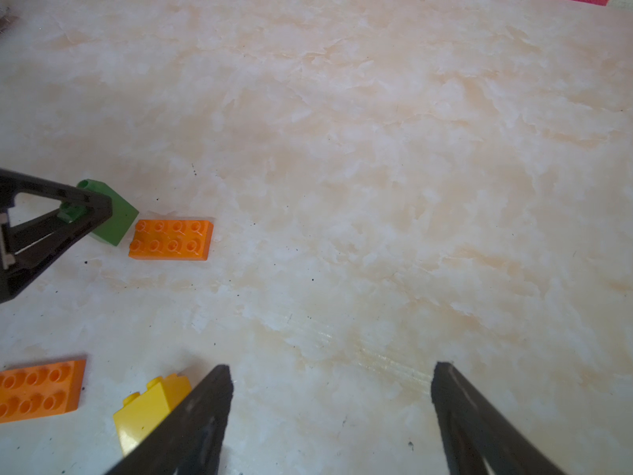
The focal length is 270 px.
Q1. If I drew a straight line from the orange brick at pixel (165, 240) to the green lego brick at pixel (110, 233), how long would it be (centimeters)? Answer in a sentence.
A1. The straight-line distance between the orange brick at pixel (165, 240) and the green lego brick at pixel (110, 233) is 3.7 cm.

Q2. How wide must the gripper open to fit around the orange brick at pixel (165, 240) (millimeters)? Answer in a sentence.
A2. For the orange brick at pixel (165, 240), the width is 32 mm.

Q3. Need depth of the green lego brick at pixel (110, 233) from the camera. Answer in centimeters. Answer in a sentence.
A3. From the lens, the green lego brick at pixel (110, 233) is about 20.1 cm away.

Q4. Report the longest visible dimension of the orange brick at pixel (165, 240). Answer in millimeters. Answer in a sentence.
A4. In the real world, the longest dimension of the orange brick at pixel (165, 240) is about 67 mm.

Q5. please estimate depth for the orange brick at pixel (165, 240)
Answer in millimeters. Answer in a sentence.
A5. The orange brick at pixel (165, 240) lies at roughly 227 mm from the camera.

